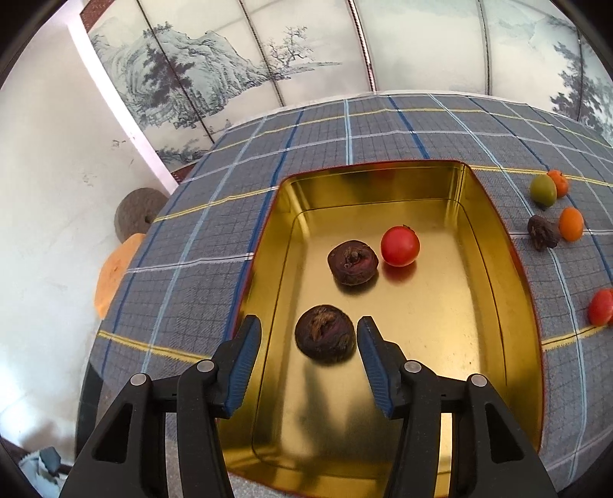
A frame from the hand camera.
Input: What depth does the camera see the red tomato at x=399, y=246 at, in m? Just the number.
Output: 0.162
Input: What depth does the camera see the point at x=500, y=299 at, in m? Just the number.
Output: 0.126
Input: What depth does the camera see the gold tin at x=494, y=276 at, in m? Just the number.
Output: 0.135
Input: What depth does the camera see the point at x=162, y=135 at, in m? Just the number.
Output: 1.159
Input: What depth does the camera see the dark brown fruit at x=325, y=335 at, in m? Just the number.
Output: 0.139
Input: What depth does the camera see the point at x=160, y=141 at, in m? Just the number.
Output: 1.201
